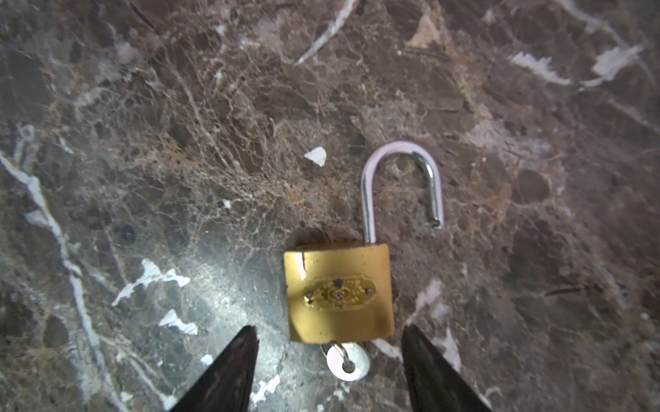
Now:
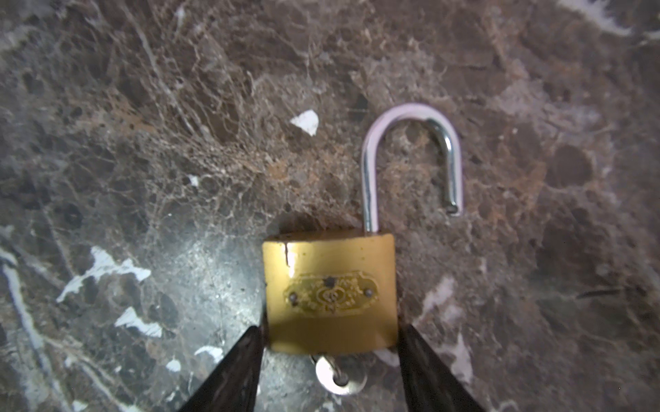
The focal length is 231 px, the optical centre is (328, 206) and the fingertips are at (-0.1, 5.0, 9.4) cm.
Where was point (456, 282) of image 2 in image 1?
[442, 284]
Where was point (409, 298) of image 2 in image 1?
[404, 298]
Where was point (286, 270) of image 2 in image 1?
[303, 274]
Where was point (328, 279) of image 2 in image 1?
[336, 281]
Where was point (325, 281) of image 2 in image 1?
[334, 282]
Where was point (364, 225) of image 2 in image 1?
[364, 237]
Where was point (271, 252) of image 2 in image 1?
[291, 260]
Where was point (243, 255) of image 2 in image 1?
[266, 264]
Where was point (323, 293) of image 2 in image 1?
[333, 292]
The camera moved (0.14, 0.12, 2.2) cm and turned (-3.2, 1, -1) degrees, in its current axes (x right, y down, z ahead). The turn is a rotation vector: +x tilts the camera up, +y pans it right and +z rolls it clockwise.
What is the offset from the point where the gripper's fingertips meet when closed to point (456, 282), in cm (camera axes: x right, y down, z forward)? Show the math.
In image 1: (442, 284)
Lens distortion: small
Corrected for the turn = (442, 284) rotated by (3.2, -1, 1) degrees = (434, 271)
Disparity in x = 434 - 456 = -22 px
Pixels from centre = 434 - 328 = 106 px
Depth = (focal length × move right - pixels from centre × move ahead) / disparity = (231 × 0.14 - 106 × 2.2) / (-22) = (32.34 - 233.2) / (-22) = -200.86 / (-22) = 9.1 cm
Right of the camera ≈ 5.1 cm
Down from the camera ≈ 2.8 cm
Offset = (right, down, depth) - fingertips = (5.1, 2.8, 9.1) - (-0.1, 5.0, 9.4) = (5.2, -2.2, -0.3) cm
Would the fingertips close on that exact spot? no
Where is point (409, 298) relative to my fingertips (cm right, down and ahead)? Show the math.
In image 1: (404, 298)
Lens distortion: small
Corrected for the turn = (404, 298) rotated by (3.2, -1, 1) degrees = (397, 284)
Disparity in y = 284 - 298 = -14 px
Pixels from centre = 284 - 206 = 78 px
Depth = (focal length × move down - pixels from centre × move ahead) / disparity = (231 × 0.12 - 78 × 2.2) / (-14) = (27.72 - 171.6) / (-14) = -143.88 / (-14) = 10.3 cm
Right of the camera ≈ 3.6 cm
Down from the camera ≈ 3.8 cm
Offset = (right, down, depth) - fingertips = (3.6, 3.8, 10.3) - (-0.1, 5.0, 9.4) = (3.7, -1.2, 0.9) cm
Would the fingertips close on that exact spot? maybe
